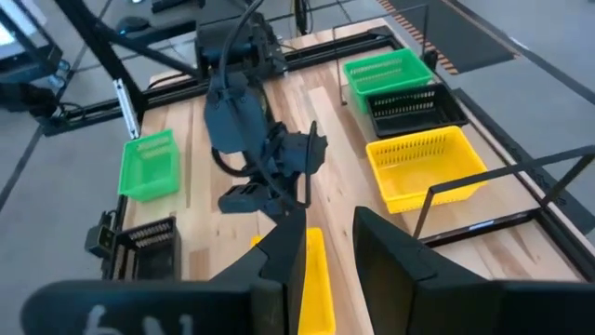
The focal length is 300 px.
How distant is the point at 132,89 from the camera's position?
0.825 meters

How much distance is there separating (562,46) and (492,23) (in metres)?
0.541

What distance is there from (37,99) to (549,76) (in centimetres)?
262.8

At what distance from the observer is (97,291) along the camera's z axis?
0.033m

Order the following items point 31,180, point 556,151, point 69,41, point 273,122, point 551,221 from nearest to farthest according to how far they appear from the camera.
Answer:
point 273,122, point 551,221, point 556,151, point 31,180, point 69,41

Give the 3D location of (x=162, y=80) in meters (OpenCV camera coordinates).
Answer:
(-0.441, -0.277, 0.937)

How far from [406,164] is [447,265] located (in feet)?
1.633

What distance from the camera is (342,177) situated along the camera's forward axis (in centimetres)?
60.0

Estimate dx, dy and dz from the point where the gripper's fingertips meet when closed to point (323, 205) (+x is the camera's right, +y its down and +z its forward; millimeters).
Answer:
(29, 50, 457)

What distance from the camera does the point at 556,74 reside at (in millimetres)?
1942

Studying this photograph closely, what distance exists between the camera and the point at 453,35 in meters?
2.409

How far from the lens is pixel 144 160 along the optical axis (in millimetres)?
713

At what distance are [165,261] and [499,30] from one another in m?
2.881

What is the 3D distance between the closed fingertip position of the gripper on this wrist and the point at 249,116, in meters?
0.247

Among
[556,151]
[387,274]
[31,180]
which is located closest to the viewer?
[387,274]

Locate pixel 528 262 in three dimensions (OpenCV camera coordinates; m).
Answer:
(0.338, 0.141, 0.441)

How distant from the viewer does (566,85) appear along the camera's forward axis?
6.112 ft

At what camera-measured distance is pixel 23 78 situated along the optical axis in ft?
9.891

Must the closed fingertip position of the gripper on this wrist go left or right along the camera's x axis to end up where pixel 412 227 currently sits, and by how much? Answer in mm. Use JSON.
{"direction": "right", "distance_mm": 166}

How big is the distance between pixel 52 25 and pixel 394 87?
14.693ft

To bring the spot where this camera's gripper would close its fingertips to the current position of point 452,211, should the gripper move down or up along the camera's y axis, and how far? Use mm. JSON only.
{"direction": "down", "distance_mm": 49}

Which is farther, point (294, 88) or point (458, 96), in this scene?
point (458, 96)

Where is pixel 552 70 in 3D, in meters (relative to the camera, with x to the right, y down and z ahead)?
(1.671, -0.656, 1.972)

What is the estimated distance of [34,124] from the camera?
2724mm

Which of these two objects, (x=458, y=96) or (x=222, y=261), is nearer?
(x=222, y=261)

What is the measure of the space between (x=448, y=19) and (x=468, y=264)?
2774mm
